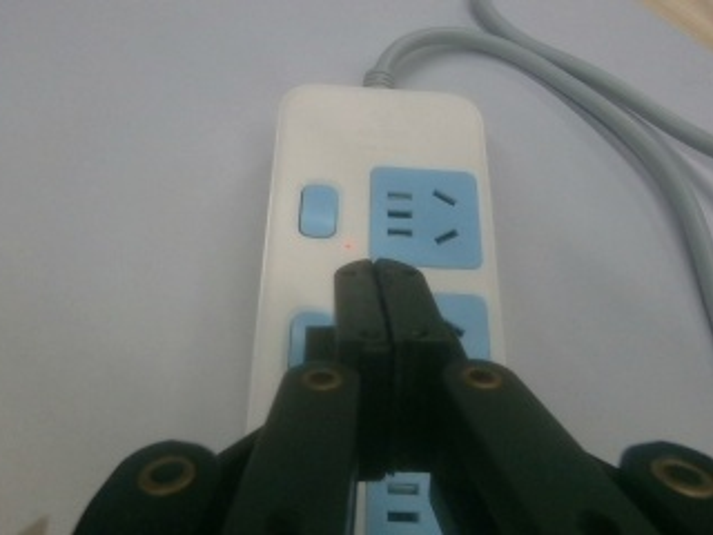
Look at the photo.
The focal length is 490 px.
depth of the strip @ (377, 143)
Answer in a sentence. From where the picture was taken, the strip @ (377, 143) is about 162 millimeters away.
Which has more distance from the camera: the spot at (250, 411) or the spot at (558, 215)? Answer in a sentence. Looking at the spot at (558, 215) and the spot at (250, 411), the one further back is the spot at (558, 215).
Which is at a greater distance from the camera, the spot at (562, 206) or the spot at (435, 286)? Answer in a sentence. Between the spot at (562, 206) and the spot at (435, 286), the object deeper in the scene is the spot at (562, 206).
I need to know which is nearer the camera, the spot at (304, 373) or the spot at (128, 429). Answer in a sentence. In the depth comparison of the spot at (304, 373) and the spot at (128, 429), the closer one is the spot at (304, 373).
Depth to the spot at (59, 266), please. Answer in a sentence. By my estimate, the spot at (59, 266) is 165 millimeters from the camera.
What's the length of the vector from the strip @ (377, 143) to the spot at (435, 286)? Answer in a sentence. Measured in 3D, the distance from the strip @ (377, 143) to the spot at (435, 286) is 53 millimeters.
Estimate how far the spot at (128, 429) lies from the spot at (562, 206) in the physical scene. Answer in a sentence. The estimated distance from the spot at (128, 429) to the spot at (562, 206) is 178 millimeters.
